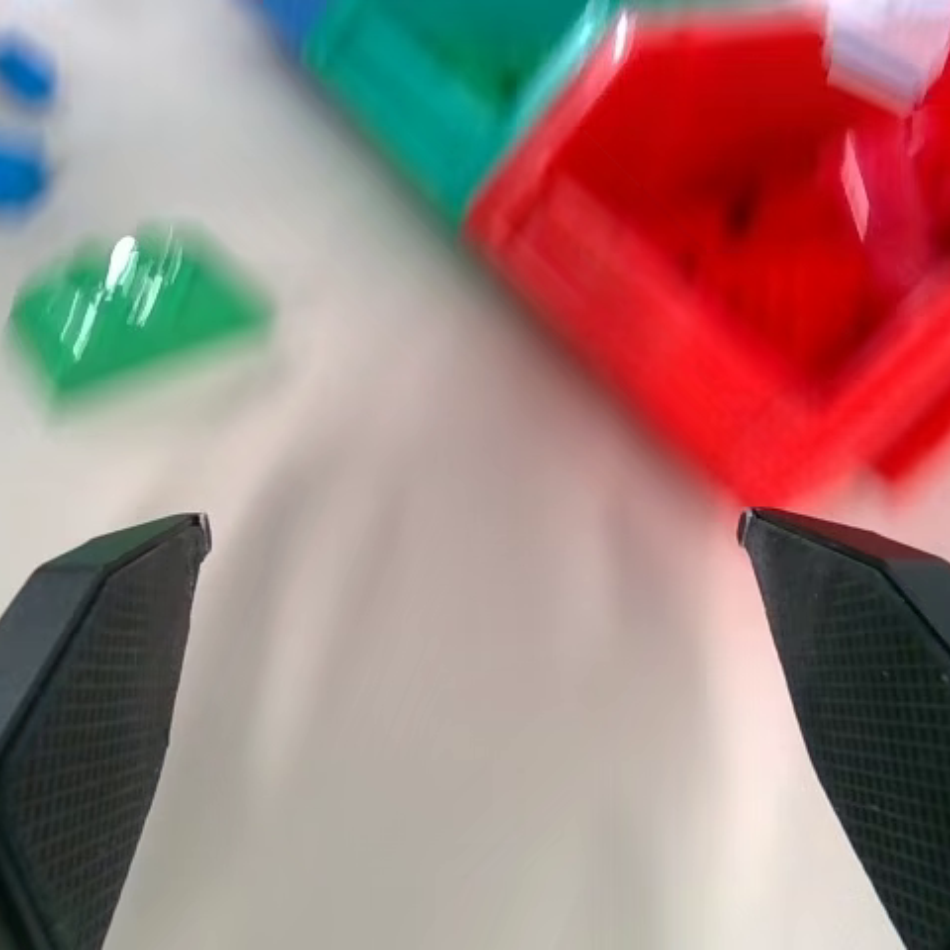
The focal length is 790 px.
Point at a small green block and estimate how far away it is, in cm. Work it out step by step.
Position in the image: (133, 301)
Edge pixels: (18, 337), (234, 270)
Size in the image = √((234 − 18)² + (337 − 270)²) = 226 px
True size ≈ 5.7 cm
Depth = focal length × true size ÷ size in the image = 790 × 5.7 ÷ 226 = 19.9 cm
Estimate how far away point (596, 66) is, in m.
0.200
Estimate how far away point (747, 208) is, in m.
0.232
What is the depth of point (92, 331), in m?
0.192
